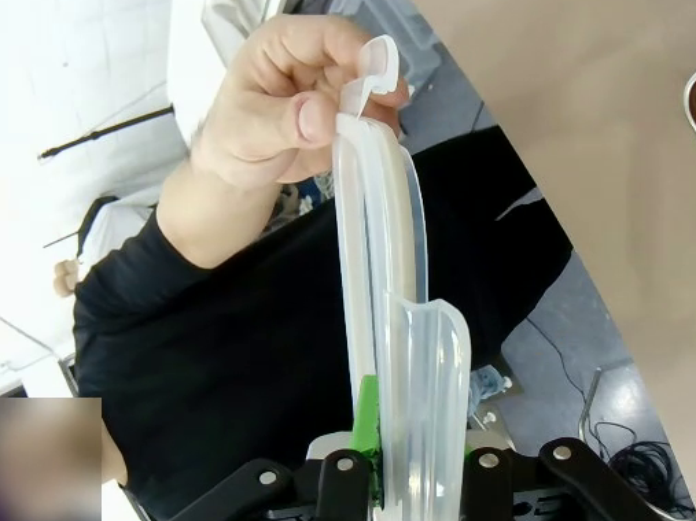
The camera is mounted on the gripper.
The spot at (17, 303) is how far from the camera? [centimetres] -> Approx. 349 centimetres.
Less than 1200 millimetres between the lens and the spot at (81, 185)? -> No.
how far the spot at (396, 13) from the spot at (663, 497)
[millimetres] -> Approx. 2246 millimetres.
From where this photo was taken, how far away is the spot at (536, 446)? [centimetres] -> Approx. 223 centimetres.
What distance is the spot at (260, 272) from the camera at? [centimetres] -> Approx. 62 centimetres.
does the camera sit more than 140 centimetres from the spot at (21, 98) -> Yes.
